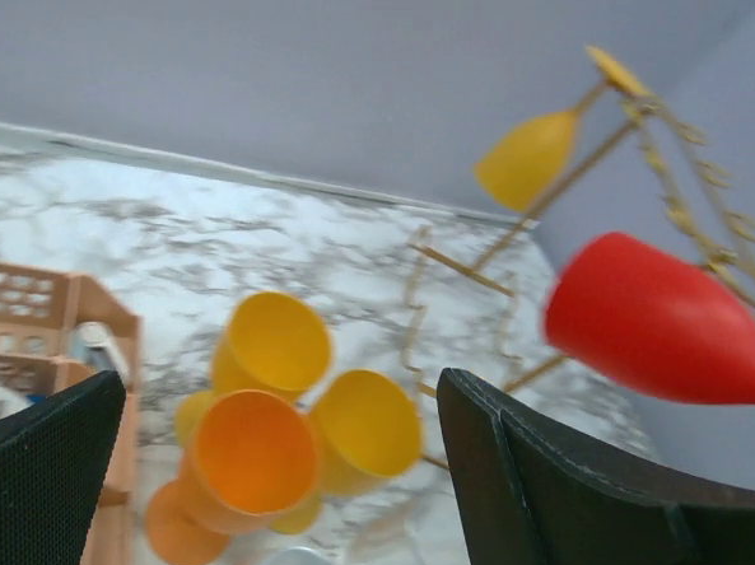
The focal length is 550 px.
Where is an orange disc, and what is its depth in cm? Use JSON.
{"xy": [186, 544], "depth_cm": 44.9}
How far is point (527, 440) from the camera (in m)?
0.09
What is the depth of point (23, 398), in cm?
39.2
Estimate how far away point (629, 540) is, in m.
0.06
